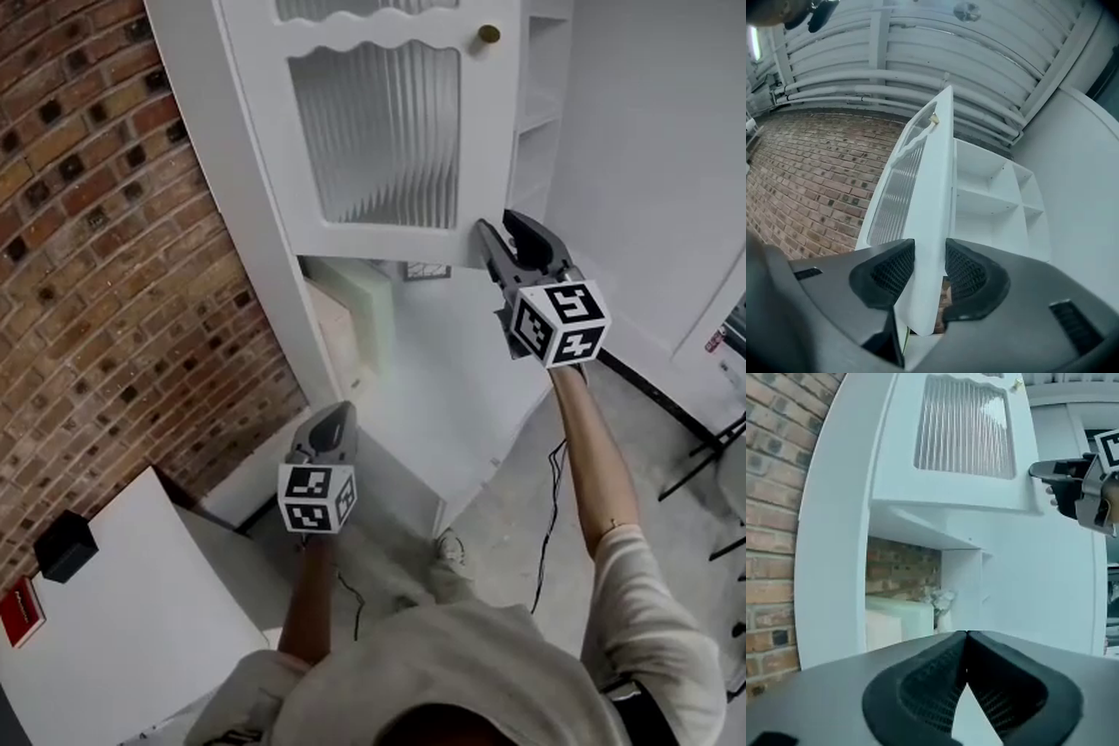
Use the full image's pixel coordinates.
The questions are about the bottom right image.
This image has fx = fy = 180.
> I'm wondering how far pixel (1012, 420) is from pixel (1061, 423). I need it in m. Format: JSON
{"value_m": 1.627}
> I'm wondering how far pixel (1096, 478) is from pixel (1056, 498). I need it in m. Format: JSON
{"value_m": 0.092}
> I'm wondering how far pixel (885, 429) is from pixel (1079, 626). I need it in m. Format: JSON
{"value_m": 1.550}
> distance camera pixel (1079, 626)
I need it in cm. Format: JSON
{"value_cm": 102.9}
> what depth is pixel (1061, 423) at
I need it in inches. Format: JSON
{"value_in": 44.1}
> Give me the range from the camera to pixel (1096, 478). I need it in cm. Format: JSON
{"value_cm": 17.2}
